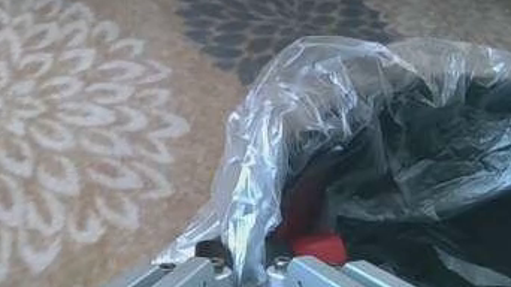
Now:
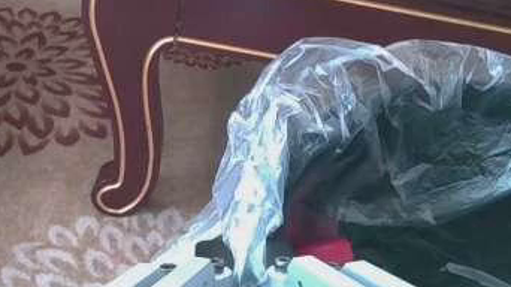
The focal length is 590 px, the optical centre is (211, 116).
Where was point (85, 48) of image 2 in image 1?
out of view
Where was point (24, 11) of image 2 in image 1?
out of view
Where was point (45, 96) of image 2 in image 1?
out of view
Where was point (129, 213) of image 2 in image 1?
out of view
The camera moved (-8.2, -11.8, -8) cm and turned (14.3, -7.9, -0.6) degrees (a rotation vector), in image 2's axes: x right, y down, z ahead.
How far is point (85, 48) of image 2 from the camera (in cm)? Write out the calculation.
In image 1: out of view, so can't triangulate
Depth by eye ≈ 131.2 cm
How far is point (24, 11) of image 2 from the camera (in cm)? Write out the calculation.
In image 1: out of view, so can't triangulate
Depth by eye ≈ 141.6 cm
